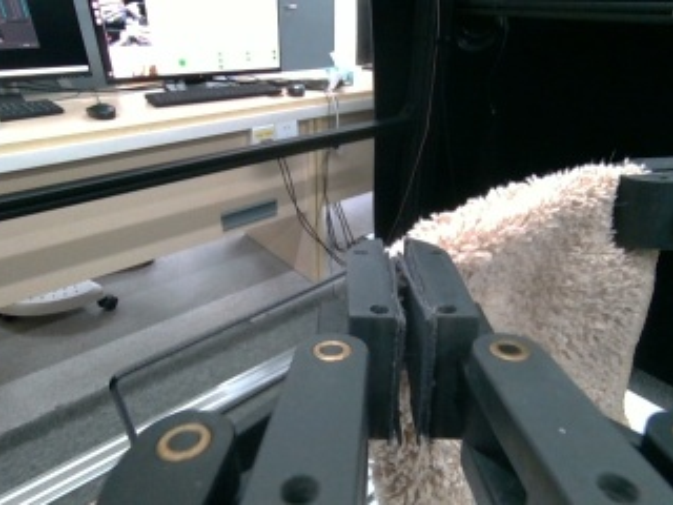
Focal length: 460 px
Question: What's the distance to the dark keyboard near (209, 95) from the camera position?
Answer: The camera is 147.7 centimeters from the dark keyboard near (209, 95).

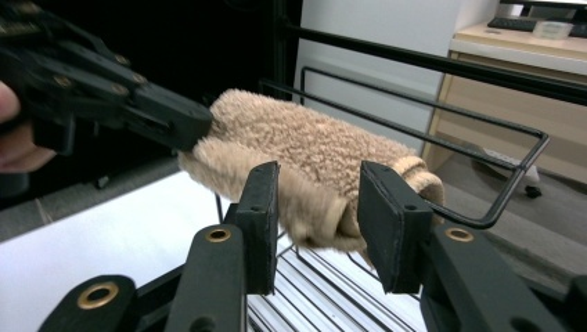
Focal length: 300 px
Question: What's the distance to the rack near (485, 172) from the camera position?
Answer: The camera is 164.4 centimeters from the rack near (485, 172).

